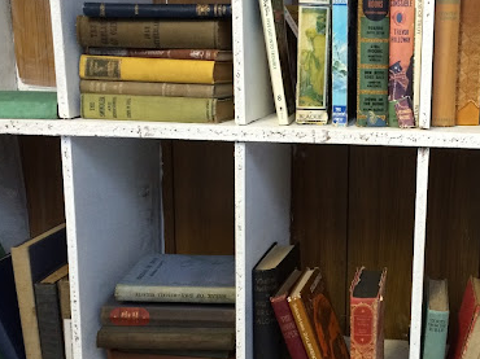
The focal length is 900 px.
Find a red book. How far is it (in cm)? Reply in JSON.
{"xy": [471, 354], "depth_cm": 104.7}
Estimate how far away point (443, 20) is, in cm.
102.2
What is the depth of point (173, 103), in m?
1.079
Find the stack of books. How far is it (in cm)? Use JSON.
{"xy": [156, 62], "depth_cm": 108.0}
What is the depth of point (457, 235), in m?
1.302
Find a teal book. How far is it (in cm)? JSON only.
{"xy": [432, 354], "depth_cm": 106.2}
